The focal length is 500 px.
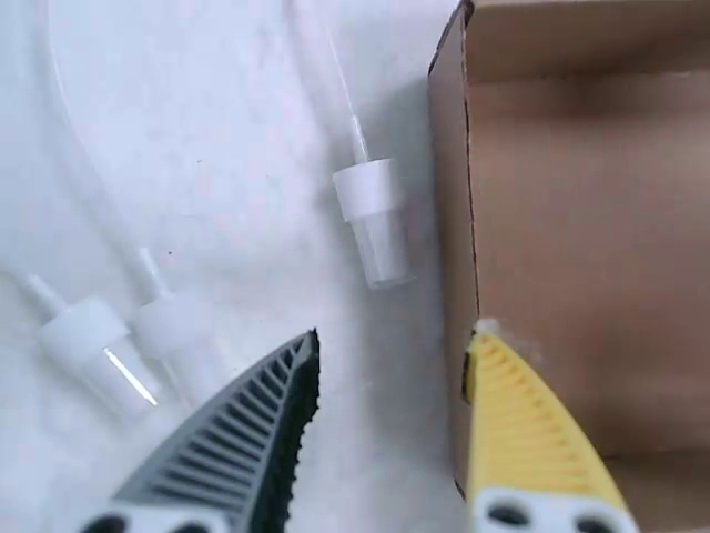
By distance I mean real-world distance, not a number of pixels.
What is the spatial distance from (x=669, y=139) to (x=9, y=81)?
24.4 centimetres

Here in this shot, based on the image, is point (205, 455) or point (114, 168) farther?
point (114, 168)

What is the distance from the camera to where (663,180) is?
0.634ft

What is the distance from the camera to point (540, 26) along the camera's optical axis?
14.3cm

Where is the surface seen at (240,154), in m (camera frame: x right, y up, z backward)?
(-0.042, 0.041, -0.182)

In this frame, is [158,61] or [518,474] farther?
[158,61]

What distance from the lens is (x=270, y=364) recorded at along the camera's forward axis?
0.114 m

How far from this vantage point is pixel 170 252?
179mm

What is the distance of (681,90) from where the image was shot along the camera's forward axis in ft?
0.637

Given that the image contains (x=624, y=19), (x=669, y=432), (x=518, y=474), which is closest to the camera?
(x=518, y=474)

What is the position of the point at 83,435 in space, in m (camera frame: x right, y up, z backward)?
(-0.095, -0.059, -0.175)

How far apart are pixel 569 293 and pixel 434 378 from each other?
0.198 ft

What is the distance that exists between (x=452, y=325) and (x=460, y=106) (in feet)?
0.232

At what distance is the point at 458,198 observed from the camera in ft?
0.486

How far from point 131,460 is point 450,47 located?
172 mm

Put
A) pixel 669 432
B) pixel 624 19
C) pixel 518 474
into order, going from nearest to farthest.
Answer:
pixel 518 474
pixel 624 19
pixel 669 432

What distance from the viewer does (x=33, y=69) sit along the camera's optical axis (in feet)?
0.578

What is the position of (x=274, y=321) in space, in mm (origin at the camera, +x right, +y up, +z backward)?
(-30, -19, -181)

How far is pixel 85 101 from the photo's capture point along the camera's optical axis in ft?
0.583

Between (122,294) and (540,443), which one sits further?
(122,294)

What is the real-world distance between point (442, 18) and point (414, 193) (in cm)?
6.7

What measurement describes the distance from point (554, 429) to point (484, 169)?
116mm

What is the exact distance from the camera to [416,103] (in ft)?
0.613
